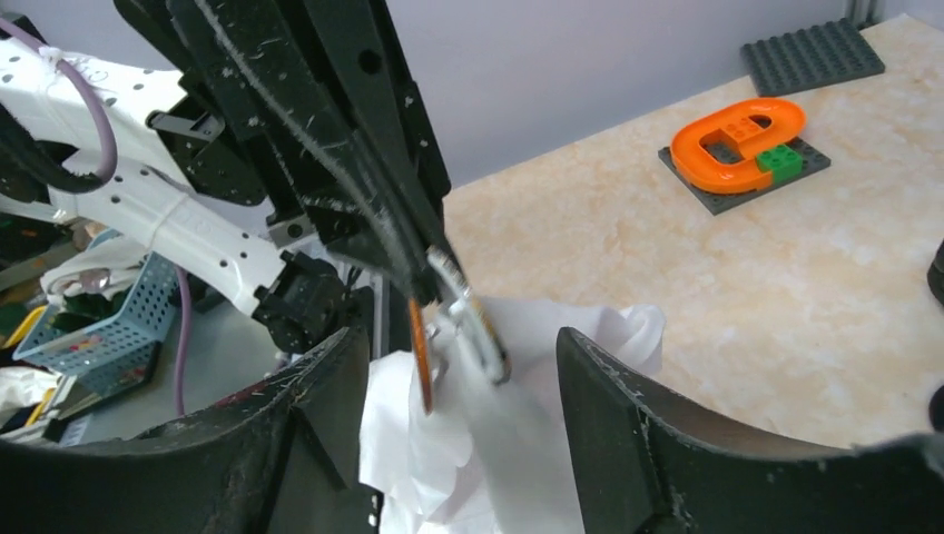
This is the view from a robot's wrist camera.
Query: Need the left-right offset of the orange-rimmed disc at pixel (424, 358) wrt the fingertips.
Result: 1.0 cm left.
